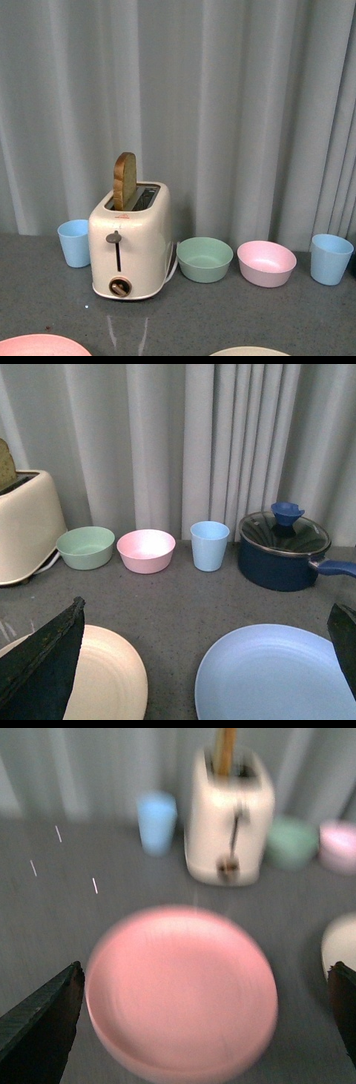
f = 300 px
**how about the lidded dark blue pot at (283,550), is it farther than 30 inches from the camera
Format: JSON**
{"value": false}

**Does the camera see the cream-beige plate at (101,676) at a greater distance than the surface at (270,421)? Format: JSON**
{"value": false}

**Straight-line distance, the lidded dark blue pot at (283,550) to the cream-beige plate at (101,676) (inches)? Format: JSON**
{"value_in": 13.5}

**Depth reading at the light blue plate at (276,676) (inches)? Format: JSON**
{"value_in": 15.0}

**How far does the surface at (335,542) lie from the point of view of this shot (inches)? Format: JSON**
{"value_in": 27.4}

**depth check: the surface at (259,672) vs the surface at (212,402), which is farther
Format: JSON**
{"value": "surface at (212,402)"}

